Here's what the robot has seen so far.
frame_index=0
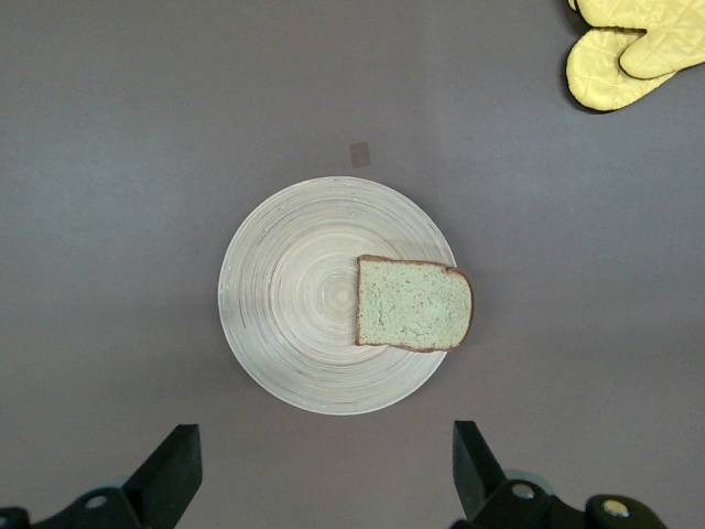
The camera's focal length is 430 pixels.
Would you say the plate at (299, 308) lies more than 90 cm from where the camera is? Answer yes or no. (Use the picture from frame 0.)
no
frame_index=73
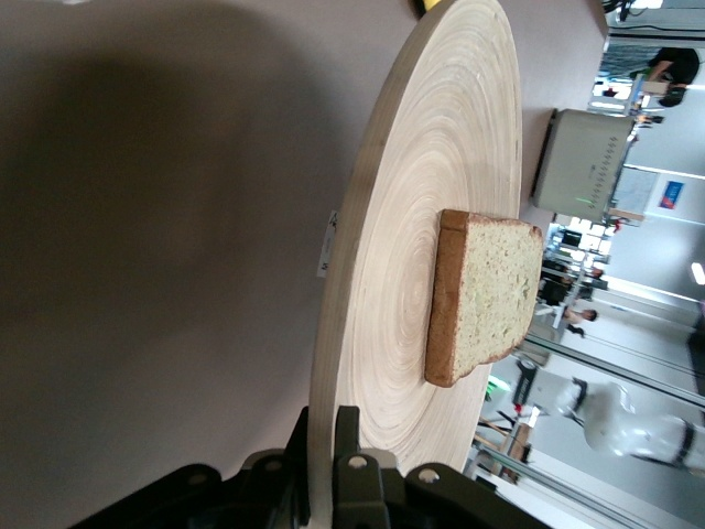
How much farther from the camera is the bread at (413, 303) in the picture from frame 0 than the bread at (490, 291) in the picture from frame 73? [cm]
24.0
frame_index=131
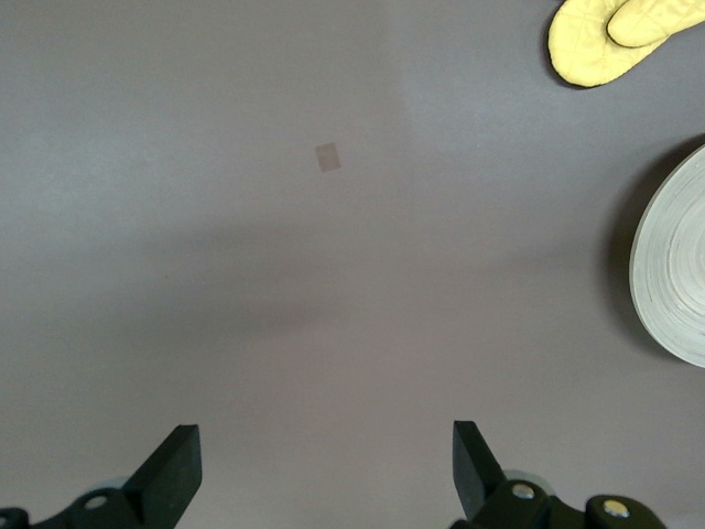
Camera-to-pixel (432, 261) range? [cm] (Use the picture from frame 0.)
52.8
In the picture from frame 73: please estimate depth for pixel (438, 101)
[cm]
20.8
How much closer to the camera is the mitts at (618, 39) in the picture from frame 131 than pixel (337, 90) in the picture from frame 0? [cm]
9.8
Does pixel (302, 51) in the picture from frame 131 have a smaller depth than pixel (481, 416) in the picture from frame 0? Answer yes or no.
yes
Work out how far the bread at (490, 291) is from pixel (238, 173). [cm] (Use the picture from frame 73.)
17.6
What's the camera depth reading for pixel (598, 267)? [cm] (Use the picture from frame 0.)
54.4
